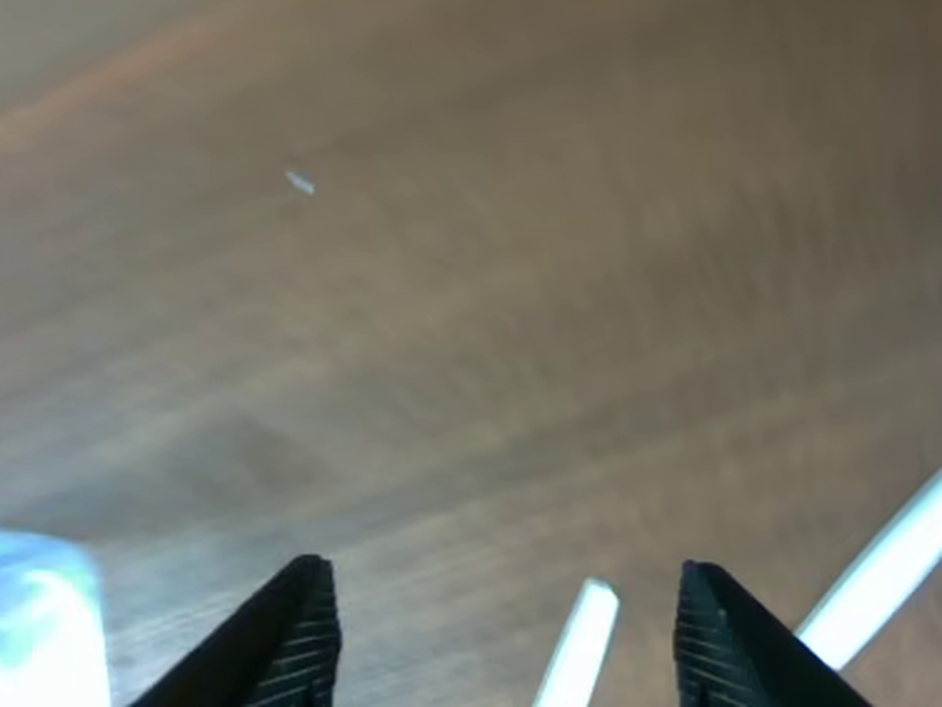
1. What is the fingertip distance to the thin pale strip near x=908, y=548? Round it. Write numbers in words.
Sixteen centimetres
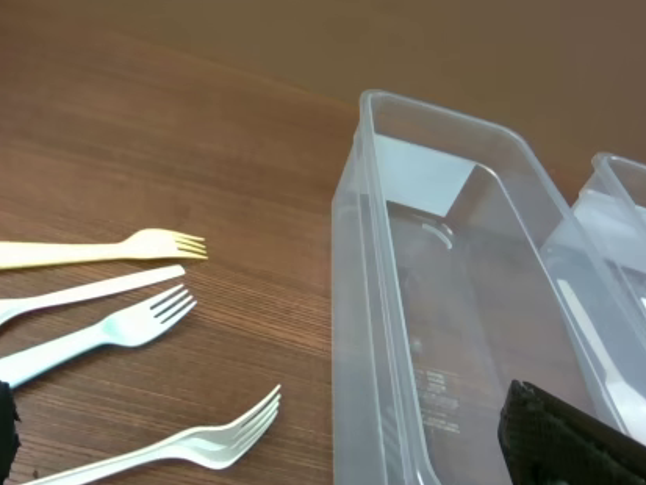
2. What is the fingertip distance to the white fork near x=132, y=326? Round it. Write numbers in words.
Twenty centimetres
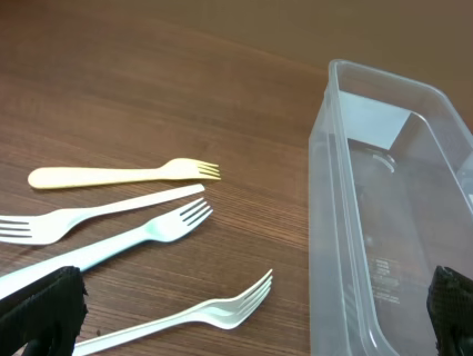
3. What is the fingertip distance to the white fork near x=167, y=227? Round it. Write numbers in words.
Twenty centimetres
